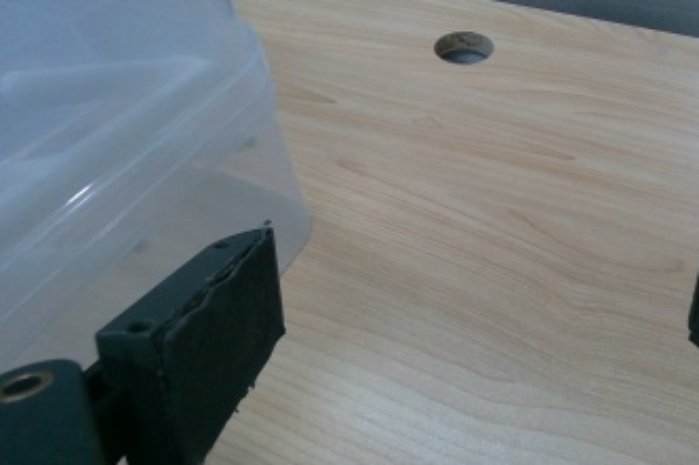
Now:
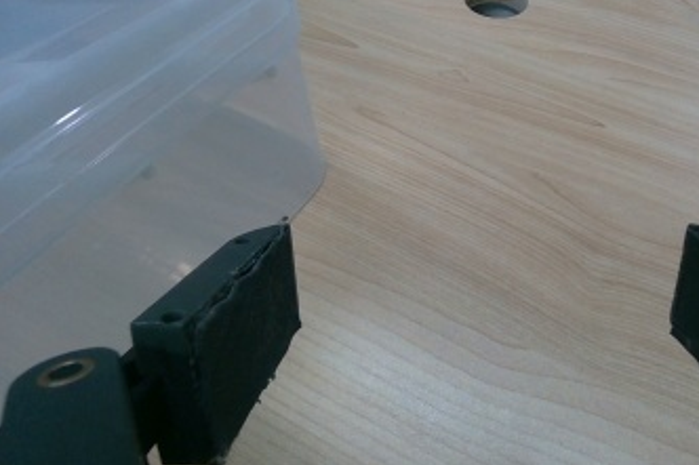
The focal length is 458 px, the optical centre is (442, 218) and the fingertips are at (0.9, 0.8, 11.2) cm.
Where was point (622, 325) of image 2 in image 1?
[604, 350]
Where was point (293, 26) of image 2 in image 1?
[270, 96]
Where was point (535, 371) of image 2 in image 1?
[524, 402]
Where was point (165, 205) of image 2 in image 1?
[159, 273]
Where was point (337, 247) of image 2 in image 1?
[327, 297]
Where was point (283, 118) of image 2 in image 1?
[266, 181]
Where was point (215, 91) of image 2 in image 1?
[205, 162]
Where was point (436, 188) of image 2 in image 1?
[418, 232]
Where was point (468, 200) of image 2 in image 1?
[449, 241]
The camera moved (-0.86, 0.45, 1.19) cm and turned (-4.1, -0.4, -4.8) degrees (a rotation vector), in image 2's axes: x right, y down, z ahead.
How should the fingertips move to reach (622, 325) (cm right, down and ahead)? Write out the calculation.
Same point in image 1: (604, 350)
Lens distortion: small
Corrected for the turn = (604, 350) rotated by (4.1, 0.4, 4.8) degrees = (594, 328)
Parallax in x = 594 - 622 = -28 px
Pixels from centre = 594 - 442 = 152 px
Depth = (focal length * move right - pixels from centre * move ahead) / parallax = (458 * (-0.86) - 152 * 1.19) / (-28) = (-393.88 - 180.88) / (-28) = -574.76 / (-28) = 20.5 cm
Right of the camera = (x - centre x) * depth / focal length = (622 - 442) * 20.5 / 458 = 8.1 cm
Down from the camera = (y - centre y) * depth / focal length = (325 - 218) * 20.5 / 458 = 4.8 cm
From the fingertips = (right, down, depth) - fingertips = (8.1, 4.8, 20.5) - (0.9, 0.8, 11.2) = (7.2, 4.0, 9.3) cm
Would closing now pinch that exact spot? no
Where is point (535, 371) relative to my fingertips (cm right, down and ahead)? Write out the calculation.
Same point in image 1: (524, 402)
Lens distortion: small
Corrected for the turn = (524, 402) rotated by (4.1, 0.4, 4.8) degrees = (511, 371)
Parallax in x = 511 - 535 = -24 px
Pixels from centre = 511 - 442 = 69 px
Depth = (focal length * move right - pixels from centre * move ahead) / parallax = (458 * (-0.86) - 69 * 1.19) / (-24) = (-393.88 - 82.11) / (-24) = -475.99 / (-24) = 19.8 cm
Right of the camera = (x - centre x) * depth / focal length = (535 - 442) * 19.8 / 458 = 4.0 cm
Down from the camera = (y - centre y) * depth / focal length = (371 - 218) * 19.8 / 458 = 6.6 cm
From the fingertips = (right, down, depth) - fingertips = (4.0, 6.6, 19.8) - (0.9, 0.8, 11.2) = (3.1, 5.8, 8.6) cm
Would closing now pinch that exact spot? no
